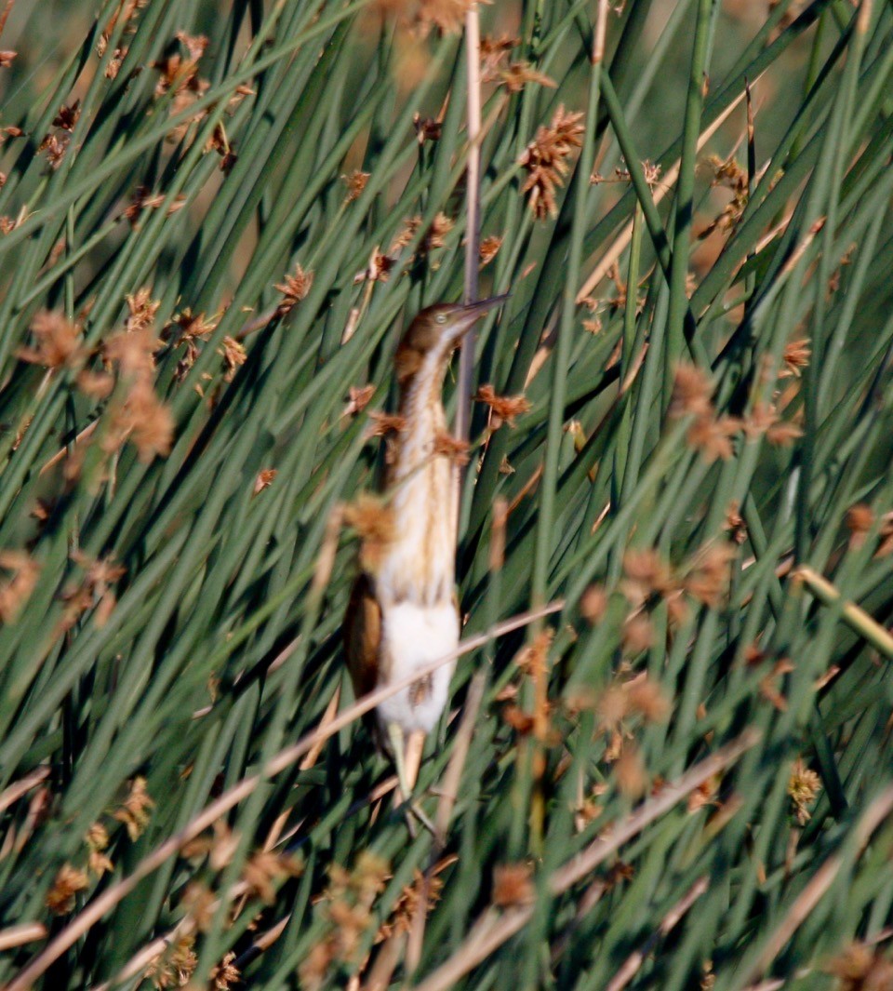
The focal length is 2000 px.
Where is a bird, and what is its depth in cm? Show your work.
Pixel: (414, 553)
Opposite edges: (403, 798), (438, 303)
Span in the image = sqrt((438 - 403)^2 + (798 - 303)^2) = 496 px
Physical span: about 29.8 cm
Distance from the camera = focal length * physical span / span in the image = 2000 * 29.8 / 496 = 120.2 cm
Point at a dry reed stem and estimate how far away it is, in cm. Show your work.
Pixel: (445, 813)
Opposite edges: (409, 971), (481, 671)
Span in the image = sqrt((481 - 409)^2 + (971 - 671)^2) = 309 px
Physical span: about 15.4 cm
Distance from the camera = focal length * physical span / span in the image = 2000 * 15.4 / 309 = 99.7 cm
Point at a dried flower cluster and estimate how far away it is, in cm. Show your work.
Pixel: (137, 396)
Opposite edges: (130, 330), (142, 461)
Span in the image = sqrt((142 - 130)^2 + (461 - 330)^2) = 132 px
Physical span: about 5.9 cm
Distance from the camera = focal length * physical span / span in the image = 2000 * 5.9 / 132 = 89.4 cm
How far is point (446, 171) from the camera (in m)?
1.135
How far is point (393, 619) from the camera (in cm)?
120.3
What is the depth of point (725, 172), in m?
1.242
